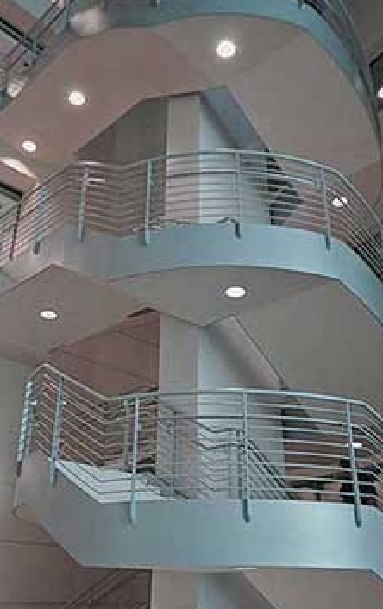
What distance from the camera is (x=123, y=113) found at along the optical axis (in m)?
8.21

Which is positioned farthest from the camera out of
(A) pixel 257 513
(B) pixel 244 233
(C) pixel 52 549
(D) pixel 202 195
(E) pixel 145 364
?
(E) pixel 145 364

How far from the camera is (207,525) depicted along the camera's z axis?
13.9ft

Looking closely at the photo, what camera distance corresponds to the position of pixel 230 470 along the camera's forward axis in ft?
17.5

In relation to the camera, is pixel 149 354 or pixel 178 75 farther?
pixel 149 354

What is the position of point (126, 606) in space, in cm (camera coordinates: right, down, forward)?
(-96, 448, 871)

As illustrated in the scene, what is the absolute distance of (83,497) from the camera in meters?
4.56

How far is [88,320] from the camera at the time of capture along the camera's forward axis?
713 centimetres

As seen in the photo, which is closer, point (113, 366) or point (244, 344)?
point (244, 344)

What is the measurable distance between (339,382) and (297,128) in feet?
11.2

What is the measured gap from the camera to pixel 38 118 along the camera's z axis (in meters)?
8.48

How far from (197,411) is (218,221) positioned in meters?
1.94

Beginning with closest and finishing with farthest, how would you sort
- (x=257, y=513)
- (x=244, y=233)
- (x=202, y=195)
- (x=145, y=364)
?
(x=257, y=513), (x=244, y=233), (x=202, y=195), (x=145, y=364)

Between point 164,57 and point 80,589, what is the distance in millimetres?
7264

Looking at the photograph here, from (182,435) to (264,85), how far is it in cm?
449

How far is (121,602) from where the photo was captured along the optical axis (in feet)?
28.4

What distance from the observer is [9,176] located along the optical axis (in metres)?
9.49

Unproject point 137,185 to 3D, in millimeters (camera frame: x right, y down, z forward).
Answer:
(-688, -1506, 7592)

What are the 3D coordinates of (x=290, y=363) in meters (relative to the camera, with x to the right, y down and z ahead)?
(1.12, 0.67, 6.71)

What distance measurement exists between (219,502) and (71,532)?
119cm

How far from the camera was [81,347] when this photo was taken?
9085 mm

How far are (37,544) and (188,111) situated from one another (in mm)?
6083

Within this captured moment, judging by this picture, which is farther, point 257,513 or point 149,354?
point 149,354
